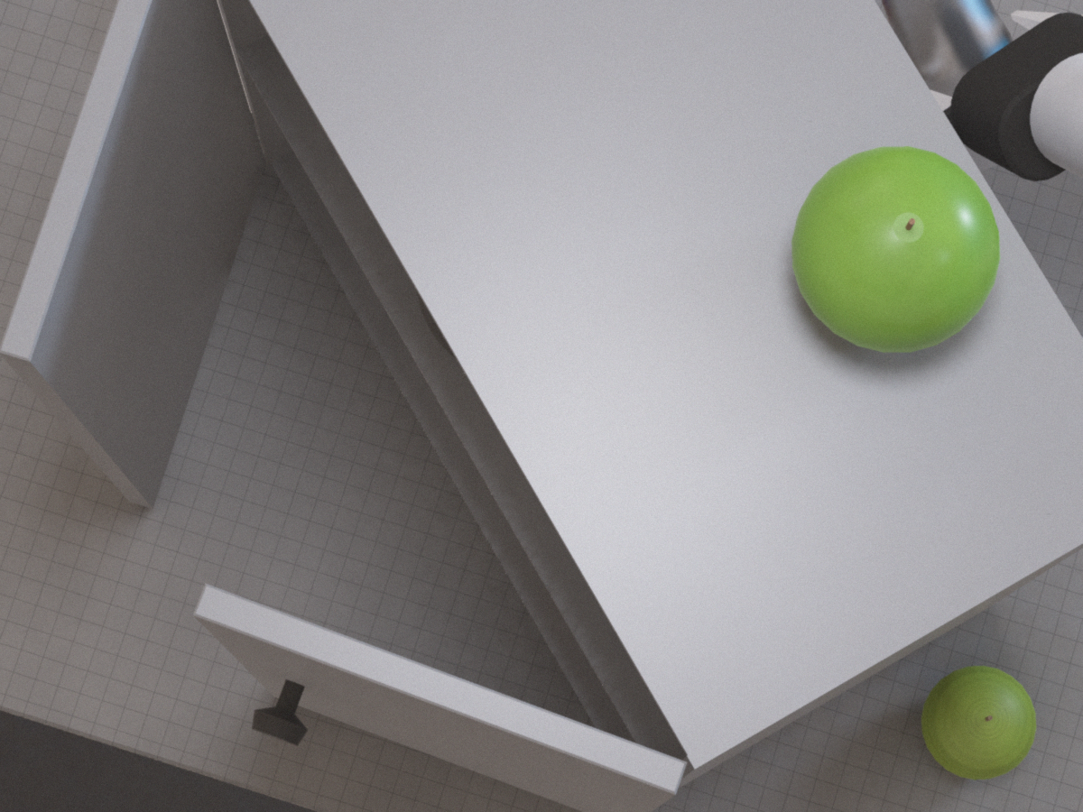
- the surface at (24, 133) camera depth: 1.71 meters
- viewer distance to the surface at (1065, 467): 1.23 meters
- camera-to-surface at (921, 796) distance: 1.65 meters
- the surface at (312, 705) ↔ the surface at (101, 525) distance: 0.18 meters
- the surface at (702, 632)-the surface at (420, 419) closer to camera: the surface at (702, 632)
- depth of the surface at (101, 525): 1.67 meters
